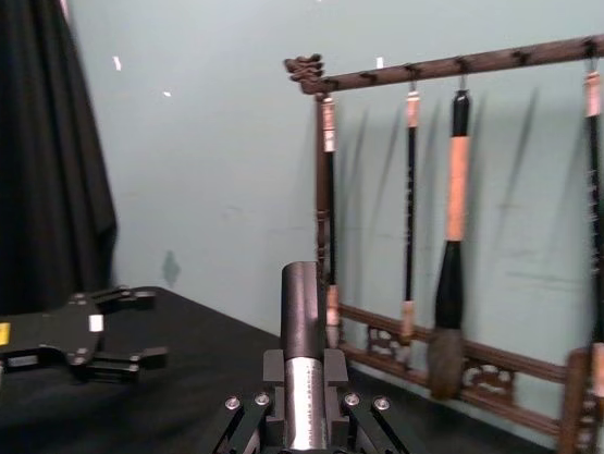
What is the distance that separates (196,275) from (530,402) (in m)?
0.55

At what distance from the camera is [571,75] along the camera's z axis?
0.34m

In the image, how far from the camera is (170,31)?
2.309ft

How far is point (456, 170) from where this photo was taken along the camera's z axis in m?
0.34

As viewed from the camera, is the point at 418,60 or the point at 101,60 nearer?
the point at 418,60

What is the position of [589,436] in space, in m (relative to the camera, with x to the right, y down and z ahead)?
(0.197, 0.144, 0.301)

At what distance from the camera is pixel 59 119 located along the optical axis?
0.89m

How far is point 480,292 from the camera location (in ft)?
1.35

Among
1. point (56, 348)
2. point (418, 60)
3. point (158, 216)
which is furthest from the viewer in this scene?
point (158, 216)

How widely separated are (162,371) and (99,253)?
0.54 metres

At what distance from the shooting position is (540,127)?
14.02 inches

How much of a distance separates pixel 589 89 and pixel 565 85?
0.06 meters

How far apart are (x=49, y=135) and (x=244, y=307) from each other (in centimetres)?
58.3

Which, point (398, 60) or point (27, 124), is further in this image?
point (27, 124)

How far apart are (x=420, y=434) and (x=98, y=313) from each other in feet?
1.04

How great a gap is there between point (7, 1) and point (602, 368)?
110.1 cm

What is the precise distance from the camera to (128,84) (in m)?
0.82

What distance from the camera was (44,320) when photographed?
35.3 cm

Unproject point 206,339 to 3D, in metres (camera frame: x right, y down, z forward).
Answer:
(-0.139, 0.163, 0.616)

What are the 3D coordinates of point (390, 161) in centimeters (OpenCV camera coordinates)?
(9.3, -6.9, 45.8)

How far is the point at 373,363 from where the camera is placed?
434mm

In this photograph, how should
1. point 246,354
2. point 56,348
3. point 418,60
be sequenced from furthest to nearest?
point 246,354, point 418,60, point 56,348

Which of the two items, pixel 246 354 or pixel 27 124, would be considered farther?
pixel 27 124
